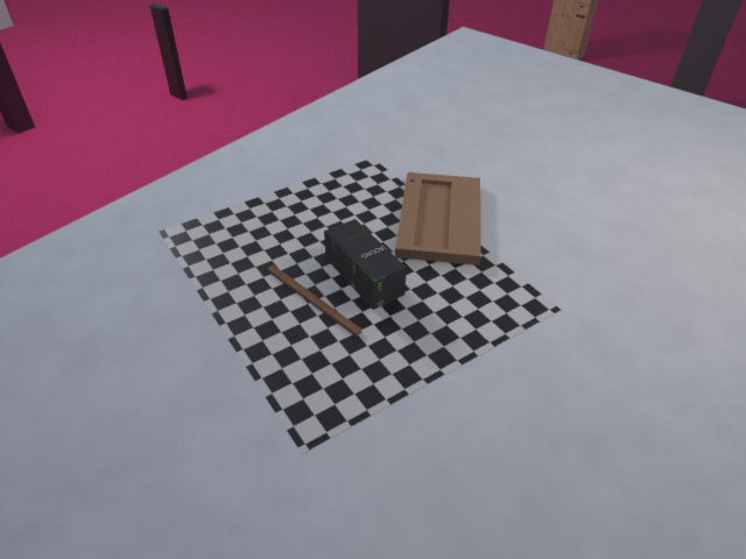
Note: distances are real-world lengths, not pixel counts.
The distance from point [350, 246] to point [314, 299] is 3 in.
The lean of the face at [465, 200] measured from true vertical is 90°.
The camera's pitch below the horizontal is 43°.
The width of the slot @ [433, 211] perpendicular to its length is 2 in.
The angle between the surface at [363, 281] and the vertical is 1°.
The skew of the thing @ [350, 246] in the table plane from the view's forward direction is 34°.
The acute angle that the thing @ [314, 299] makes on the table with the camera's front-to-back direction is 47°.
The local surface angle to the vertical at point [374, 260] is 90°.
